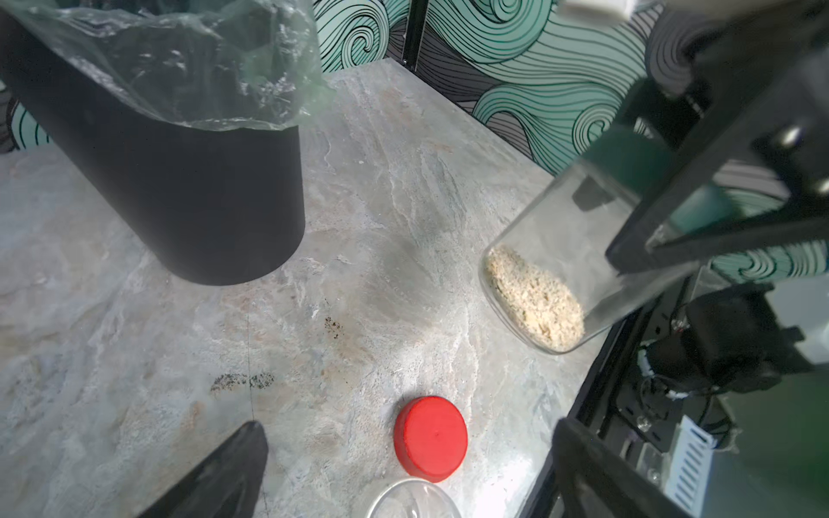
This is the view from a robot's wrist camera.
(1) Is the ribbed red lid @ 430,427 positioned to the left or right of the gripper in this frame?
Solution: Right.
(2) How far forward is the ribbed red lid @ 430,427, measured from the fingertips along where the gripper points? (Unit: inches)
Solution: 4.9 in.
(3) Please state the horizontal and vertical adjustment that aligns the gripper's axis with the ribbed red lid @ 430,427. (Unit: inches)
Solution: 0.8 in right, then 6.8 in down.
